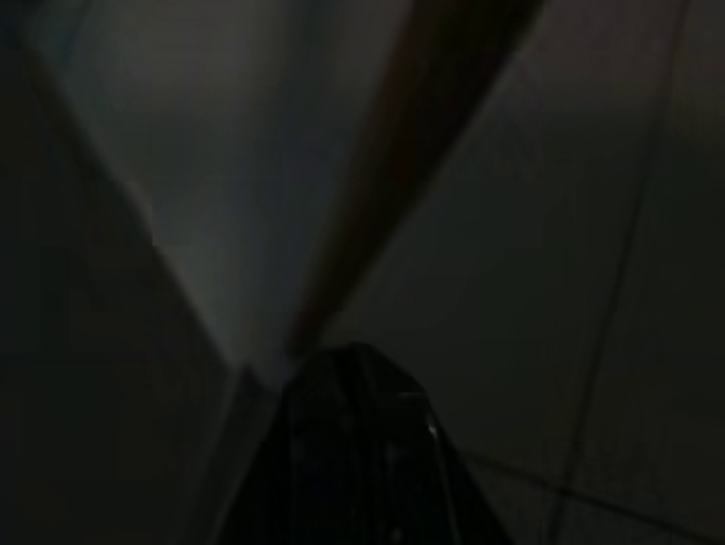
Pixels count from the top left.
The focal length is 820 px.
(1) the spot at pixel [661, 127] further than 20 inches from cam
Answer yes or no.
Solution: yes
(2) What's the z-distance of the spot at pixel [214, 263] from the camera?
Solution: Roughly 29.5 inches from the viewpoint.
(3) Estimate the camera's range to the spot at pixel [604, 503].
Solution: The depth is 26.9 inches.
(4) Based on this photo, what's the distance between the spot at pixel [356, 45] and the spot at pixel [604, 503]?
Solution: approx 18.9 inches
